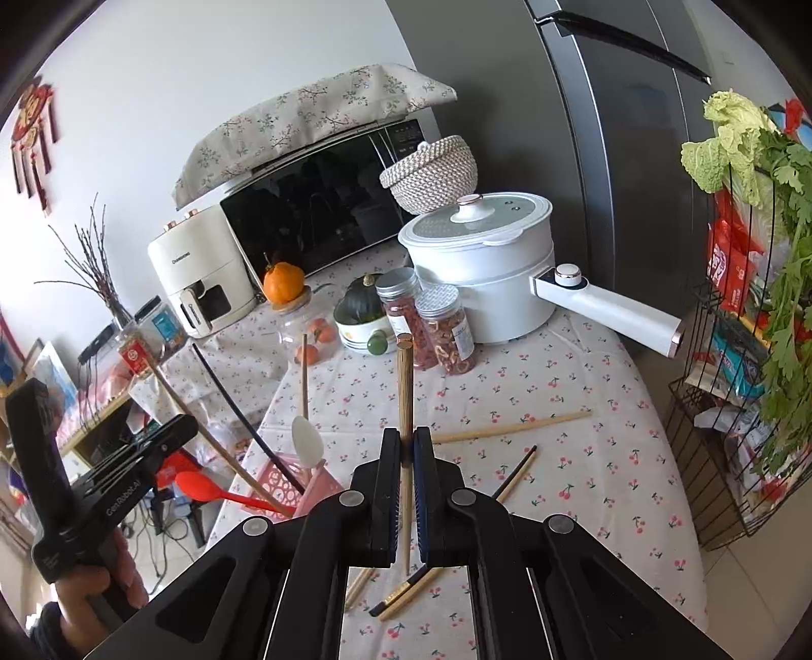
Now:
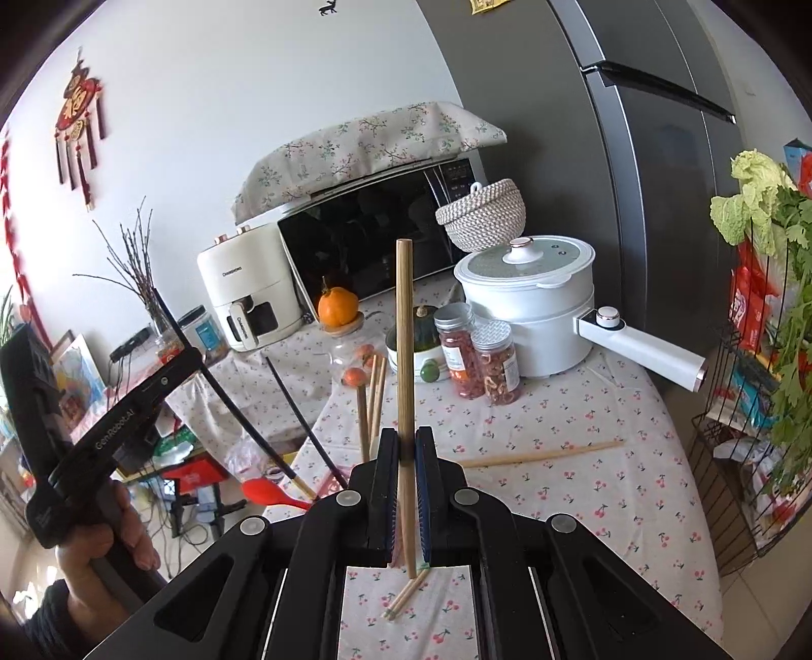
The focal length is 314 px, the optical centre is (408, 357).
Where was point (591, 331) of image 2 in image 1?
[551, 291]
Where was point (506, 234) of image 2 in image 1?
[454, 192]
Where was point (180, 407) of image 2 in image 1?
[146, 401]
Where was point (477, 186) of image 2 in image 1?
[423, 145]
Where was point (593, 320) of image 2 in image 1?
[551, 279]
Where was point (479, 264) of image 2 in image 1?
[425, 225]
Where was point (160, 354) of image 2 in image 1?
[121, 350]
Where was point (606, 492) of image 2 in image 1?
[572, 470]
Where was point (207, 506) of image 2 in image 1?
[182, 500]
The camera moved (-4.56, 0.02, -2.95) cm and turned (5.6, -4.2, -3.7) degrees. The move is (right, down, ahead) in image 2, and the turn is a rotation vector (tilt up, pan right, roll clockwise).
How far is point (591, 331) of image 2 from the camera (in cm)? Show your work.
In image 1: (551, 291)
Lens distortion: too large to triangulate
Depth ≈ 38.2 cm
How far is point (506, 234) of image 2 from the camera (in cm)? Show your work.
In image 1: (454, 192)
Lens distortion: too large to triangulate
Depth ≈ 49.7 cm
